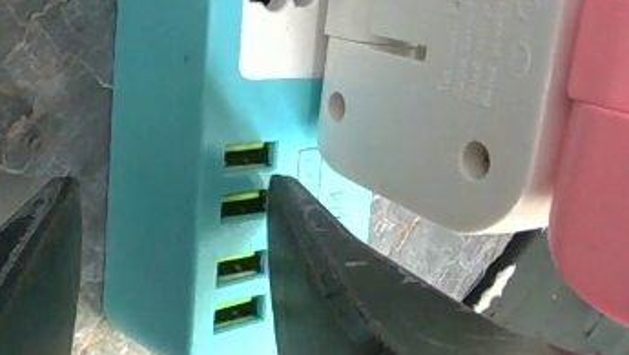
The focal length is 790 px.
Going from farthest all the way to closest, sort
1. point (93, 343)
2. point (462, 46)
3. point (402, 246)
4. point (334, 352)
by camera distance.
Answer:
point (402, 246) > point (93, 343) > point (462, 46) > point (334, 352)

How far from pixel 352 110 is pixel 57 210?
0.185ft

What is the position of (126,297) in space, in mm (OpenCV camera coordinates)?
(-39, 25, 163)

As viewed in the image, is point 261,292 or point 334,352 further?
point 261,292

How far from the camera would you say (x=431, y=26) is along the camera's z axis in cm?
12.9

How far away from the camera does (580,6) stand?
11.3 cm

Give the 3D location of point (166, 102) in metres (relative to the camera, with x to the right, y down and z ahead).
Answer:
(-0.028, -0.014, 0.147)

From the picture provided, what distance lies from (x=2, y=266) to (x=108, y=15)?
74mm

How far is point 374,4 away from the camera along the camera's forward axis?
13.9 cm

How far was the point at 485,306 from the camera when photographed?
283mm

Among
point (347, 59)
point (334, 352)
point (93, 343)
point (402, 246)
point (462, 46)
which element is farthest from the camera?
point (402, 246)

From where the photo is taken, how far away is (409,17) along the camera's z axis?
0.436 ft

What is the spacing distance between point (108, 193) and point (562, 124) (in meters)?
0.091

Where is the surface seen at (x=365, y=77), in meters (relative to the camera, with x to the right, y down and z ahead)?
(0.009, -0.018, 0.143)

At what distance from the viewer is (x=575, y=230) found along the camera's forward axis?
0.116 metres

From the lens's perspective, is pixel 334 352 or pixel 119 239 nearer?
pixel 334 352

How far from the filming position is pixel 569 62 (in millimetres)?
116

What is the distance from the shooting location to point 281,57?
0.148m

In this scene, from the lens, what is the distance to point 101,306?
170mm

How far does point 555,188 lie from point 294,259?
39 millimetres

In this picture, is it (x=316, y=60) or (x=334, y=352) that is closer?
(x=334, y=352)

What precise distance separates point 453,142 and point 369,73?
0.022 meters

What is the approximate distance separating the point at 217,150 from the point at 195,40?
0.020m
